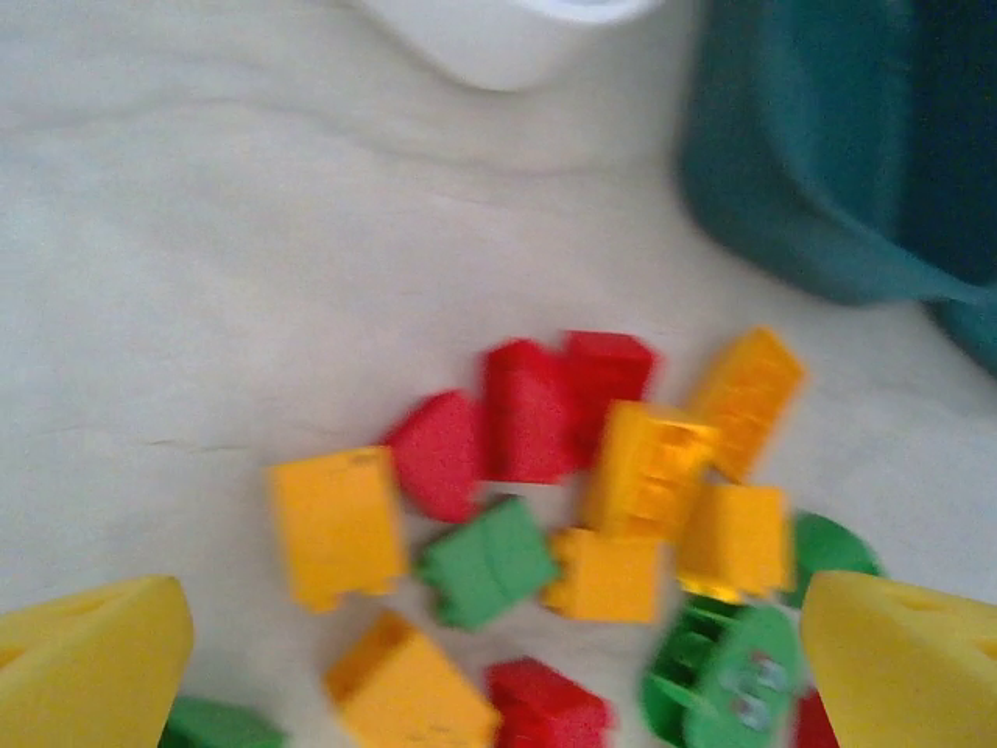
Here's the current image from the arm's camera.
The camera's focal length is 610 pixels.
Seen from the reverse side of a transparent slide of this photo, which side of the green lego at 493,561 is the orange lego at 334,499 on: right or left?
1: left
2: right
2
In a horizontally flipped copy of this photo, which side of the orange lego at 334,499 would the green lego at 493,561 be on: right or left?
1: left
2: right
1
